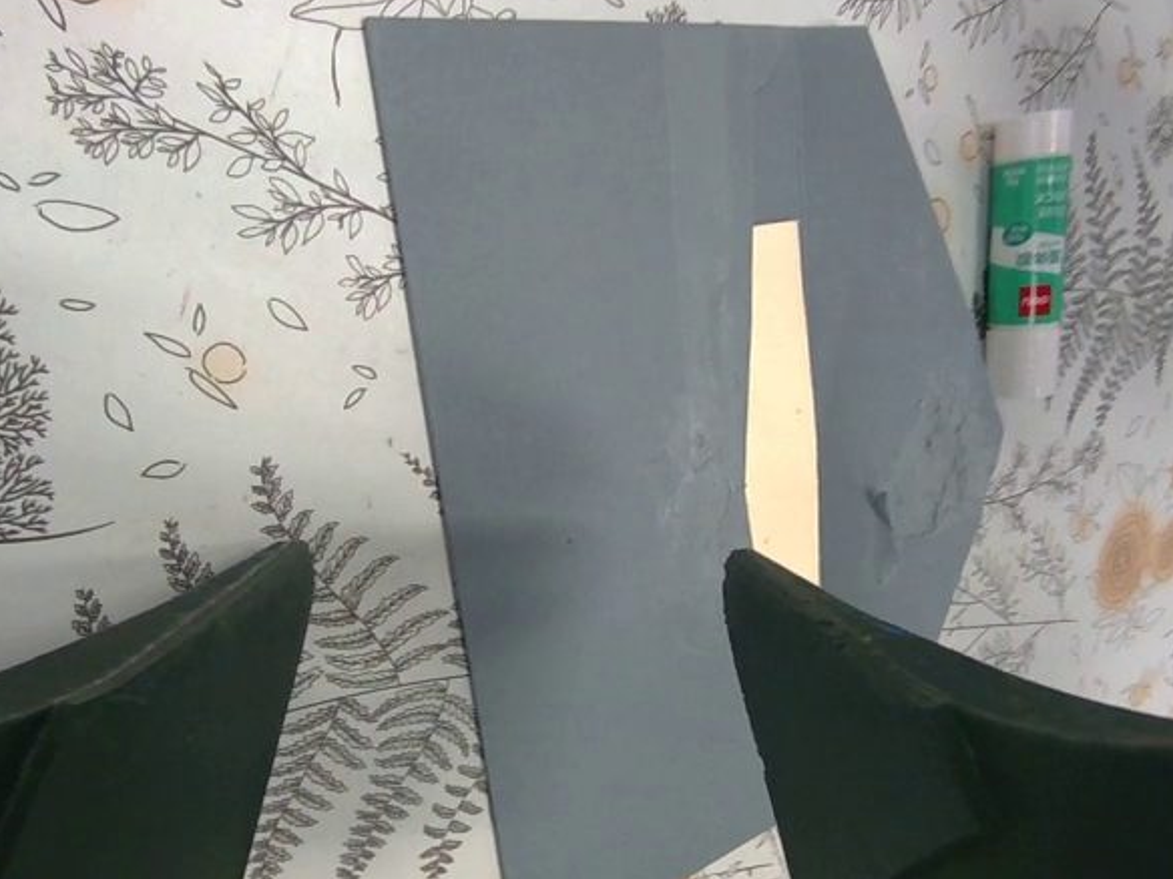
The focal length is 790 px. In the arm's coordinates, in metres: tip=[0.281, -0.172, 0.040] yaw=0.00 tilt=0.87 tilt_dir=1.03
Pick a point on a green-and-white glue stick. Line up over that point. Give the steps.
Green-and-white glue stick: at (1033, 143)
Spot straight below the gripper: (459, 540)
Error right in the image ≈ 0.172 m
Error up in the image ≈ 0.099 m
Image right, in the arm's axes = (cos(yaw), sin(yaw)) = (cos(0.00), sin(0.00)) = (1.000, 0.000)
Image up, in the arm's axes = (-sin(yaw), cos(yaw)) = (0.000, 1.000)
Move = error right × image right + error up × image up = 0.172 × (1.000, 0.000) + 0.099 × (0.000, 1.000) = (0.172, 0.099) m
Target = tip + move = (0.281, -0.172) + (0.172, 0.099) = (0.453, -0.073) m
Distance to move = √(0.172² + 0.099²) = 0.198 m
Lined up before the move (within 0.02 m)? 0.198 ≥ 0.02, so no
